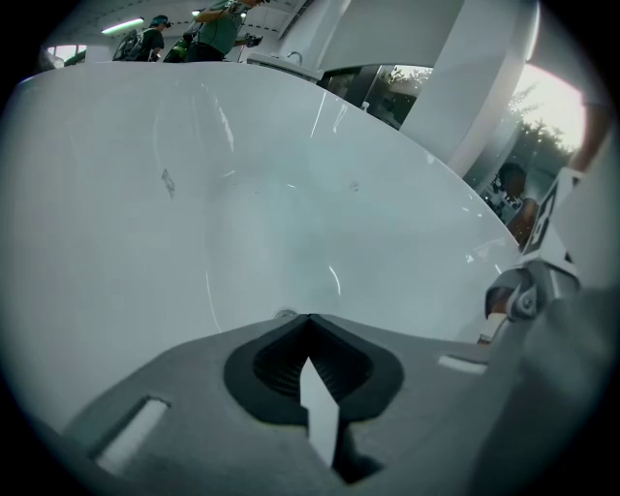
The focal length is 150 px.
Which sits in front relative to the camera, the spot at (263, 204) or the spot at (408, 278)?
The spot at (408, 278).
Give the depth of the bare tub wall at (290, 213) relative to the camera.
~561 millimetres.
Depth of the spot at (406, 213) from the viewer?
~318 millimetres.
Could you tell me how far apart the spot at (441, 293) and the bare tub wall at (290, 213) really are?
~526 millimetres.
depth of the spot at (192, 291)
~258 millimetres.
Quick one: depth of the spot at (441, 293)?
~228 millimetres.
